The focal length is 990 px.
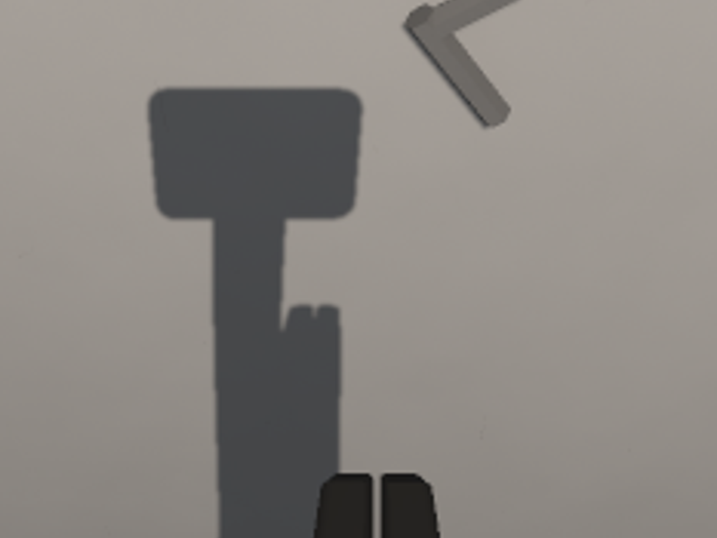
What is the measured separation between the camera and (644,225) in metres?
0.25

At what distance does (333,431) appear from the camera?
1.098 feet

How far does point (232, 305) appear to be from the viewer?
282 mm

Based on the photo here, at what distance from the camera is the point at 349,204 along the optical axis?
0.813 ft

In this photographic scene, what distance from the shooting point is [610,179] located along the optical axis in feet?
0.78

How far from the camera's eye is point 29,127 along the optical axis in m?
0.23

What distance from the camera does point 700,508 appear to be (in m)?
0.37
